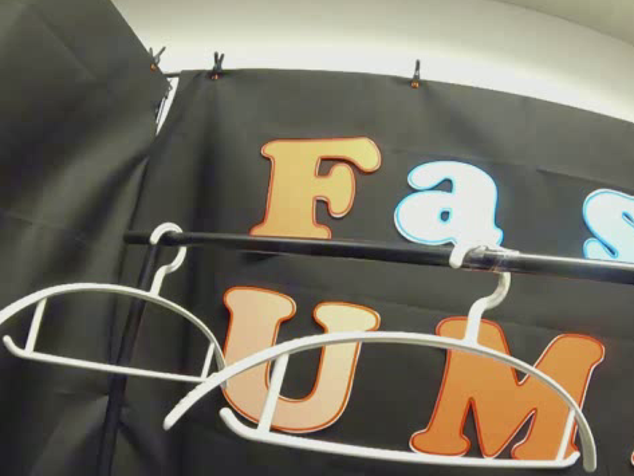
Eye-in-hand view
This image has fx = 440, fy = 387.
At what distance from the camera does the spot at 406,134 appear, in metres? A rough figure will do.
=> 0.89 m
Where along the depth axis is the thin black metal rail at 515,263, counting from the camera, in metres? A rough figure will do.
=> 0.26 m
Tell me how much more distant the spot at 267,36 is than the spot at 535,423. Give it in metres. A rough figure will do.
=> 0.89 m
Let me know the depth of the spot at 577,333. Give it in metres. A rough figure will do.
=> 0.68 m
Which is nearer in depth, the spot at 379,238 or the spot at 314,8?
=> the spot at 379,238
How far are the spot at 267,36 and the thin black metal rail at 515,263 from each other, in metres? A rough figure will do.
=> 1.61 m
